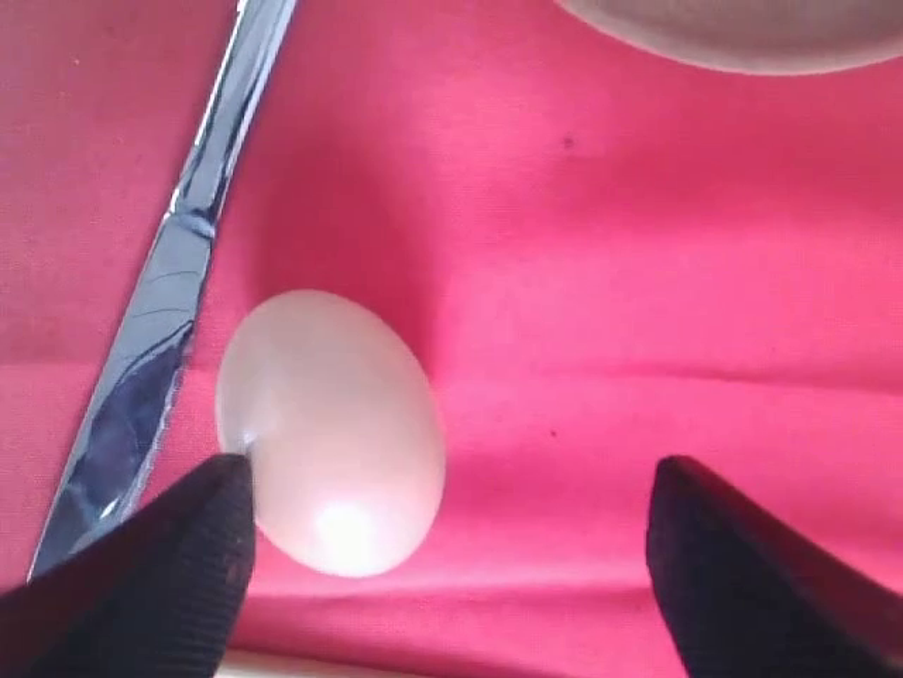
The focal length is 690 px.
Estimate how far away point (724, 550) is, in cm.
9.2
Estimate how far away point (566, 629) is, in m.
0.173
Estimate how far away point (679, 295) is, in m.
0.159
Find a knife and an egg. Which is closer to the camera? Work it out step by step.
Knife: pixel (170, 297), depth ≈ 15.2 cm
Egg: pixel (330, 432), depth ≈ 12.7 cm
Compare the depths: 12.7 < 15.2
Closer: egg
